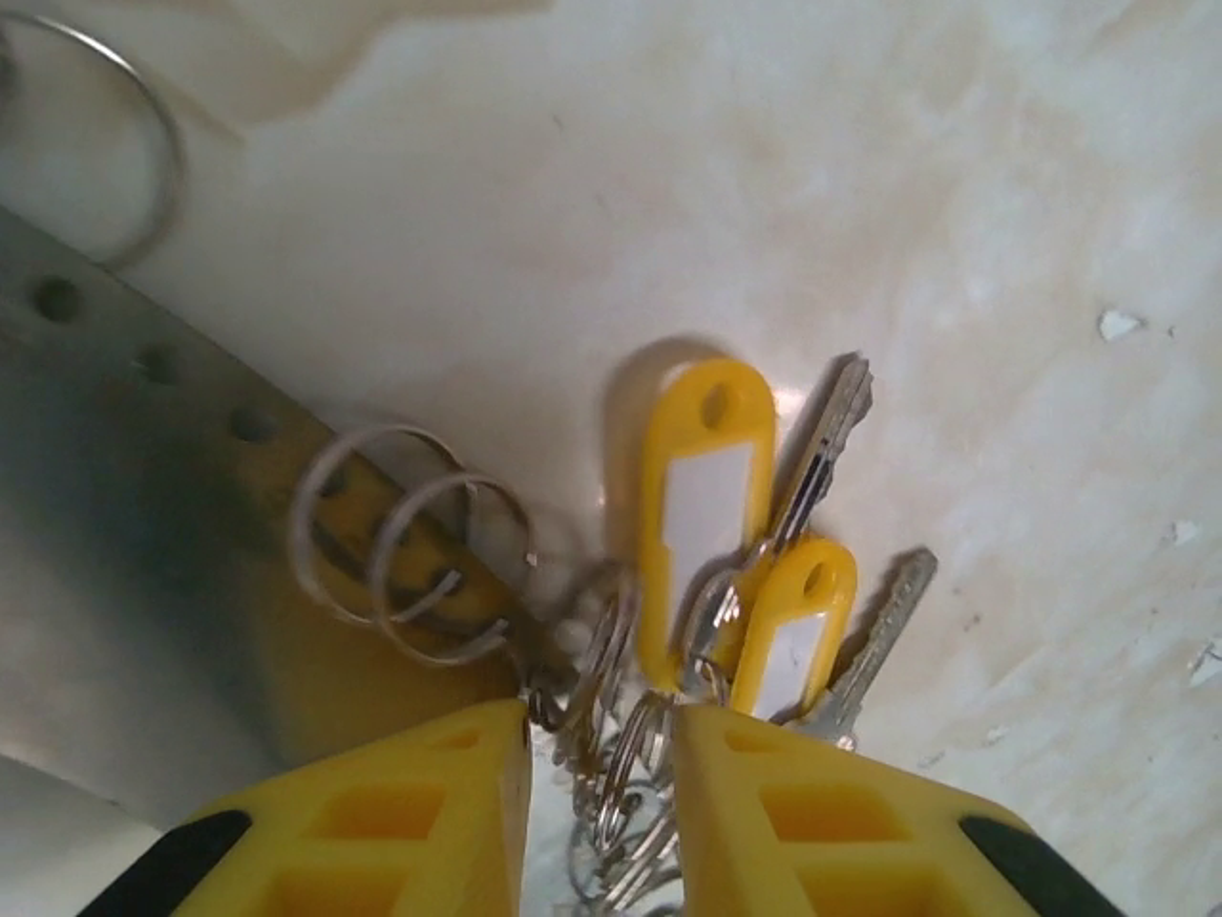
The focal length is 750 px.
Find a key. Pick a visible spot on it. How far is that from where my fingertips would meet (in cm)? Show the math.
Where the fingertips would meet: at (604, 739), depth ≈ 9.4 cm
Key: at (718, 600), depth ≈ 10.5 cm
Ahead = object depth − fingertip depth = 10.5 − 9.4 = 1.1 cm
Right of the fingertips ≈ 1.6 cm
Down from the fingertips ≈ -1.5 cm
Total distance = √(ahead² + right² + down²) = √(1.1² + 1.6² + (-1.5)²) = 2.5 cm
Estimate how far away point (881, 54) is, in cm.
9.3
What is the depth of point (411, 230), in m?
0.081
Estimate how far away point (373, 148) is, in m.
0.077
